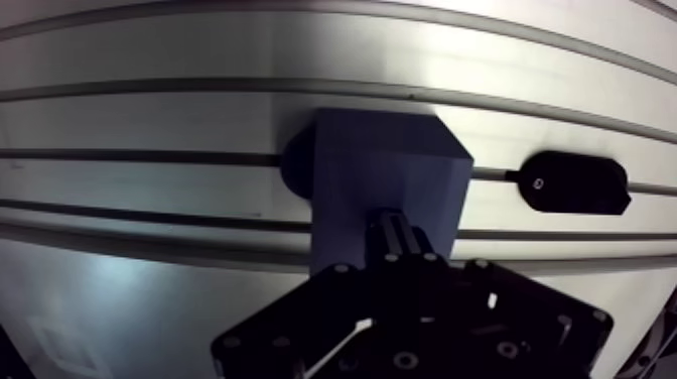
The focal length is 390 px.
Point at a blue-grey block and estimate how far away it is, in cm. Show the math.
Pixel: (393, 162)
Endpoints: (313, 190), (465, 196)
Span in pixels = √((465 − 313)² + (196 − 190)²) = 152 px
Physical span ≈ 7.3 cm
Depth = focal length × physical span ÷ span in pixels = 390 × 7.3 ÷ 152 = 18.7 cm
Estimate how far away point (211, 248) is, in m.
0.283
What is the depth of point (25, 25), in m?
0.201
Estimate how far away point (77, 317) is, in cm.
31.5
